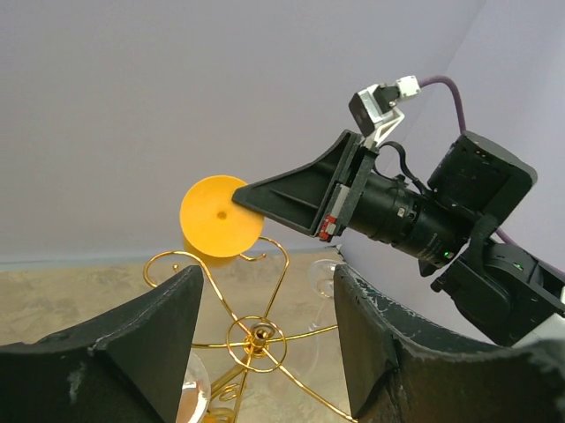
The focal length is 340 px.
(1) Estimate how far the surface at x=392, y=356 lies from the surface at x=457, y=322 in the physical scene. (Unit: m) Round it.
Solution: ~0.79 m.
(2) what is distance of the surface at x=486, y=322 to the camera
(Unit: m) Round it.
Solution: ~0.27 m.
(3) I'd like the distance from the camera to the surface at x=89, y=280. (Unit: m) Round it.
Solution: ~0.65 m.
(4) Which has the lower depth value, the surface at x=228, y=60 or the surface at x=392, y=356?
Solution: The surface at x=392, y=356.
